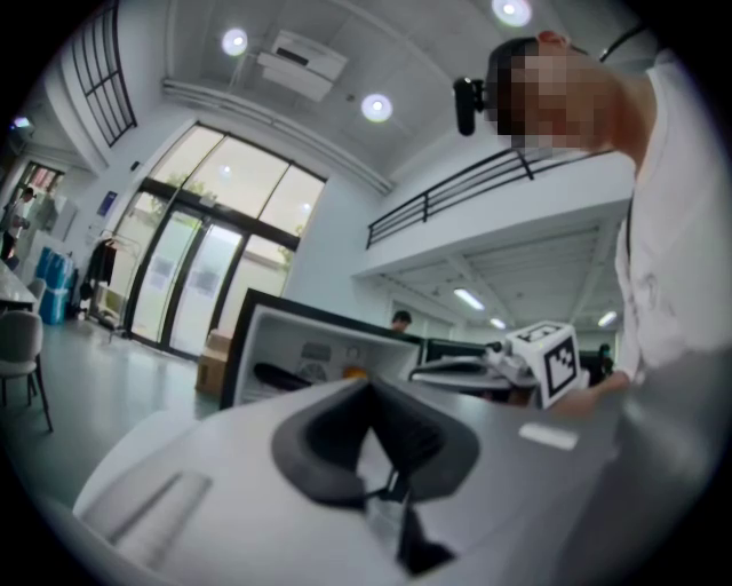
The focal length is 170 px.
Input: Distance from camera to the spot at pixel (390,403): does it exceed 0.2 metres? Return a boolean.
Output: false
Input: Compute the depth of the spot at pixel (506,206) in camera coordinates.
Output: The depth is 1.34 metres.
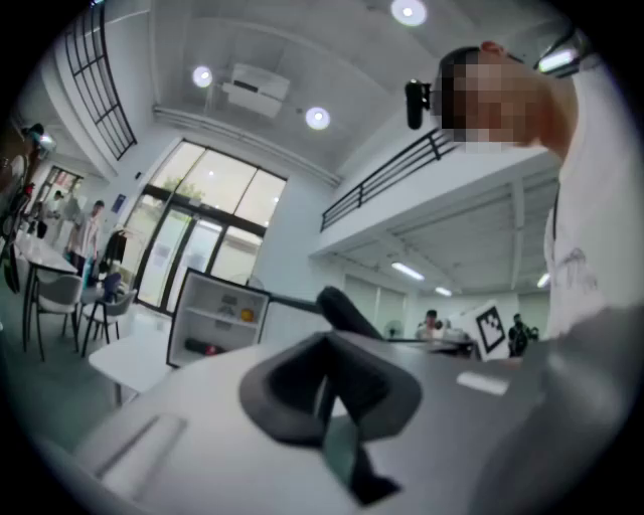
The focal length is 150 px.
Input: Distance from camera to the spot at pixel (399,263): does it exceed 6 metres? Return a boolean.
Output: false
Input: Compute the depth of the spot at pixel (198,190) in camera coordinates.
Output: The depth is 2.92 metres.
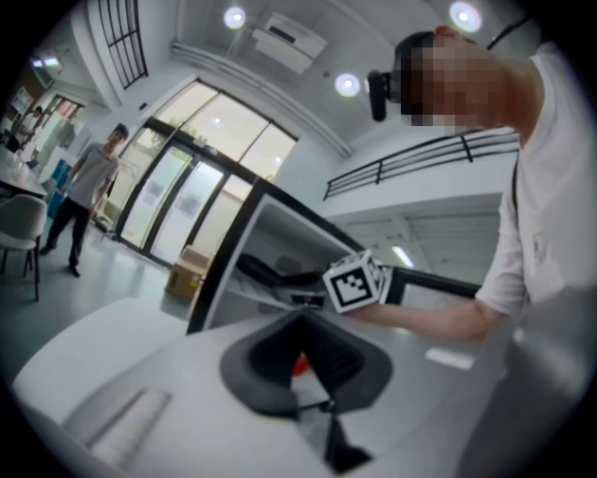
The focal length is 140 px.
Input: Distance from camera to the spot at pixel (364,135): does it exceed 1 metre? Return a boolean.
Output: true
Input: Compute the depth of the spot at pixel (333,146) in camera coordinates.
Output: The depth is 3.62 metres.
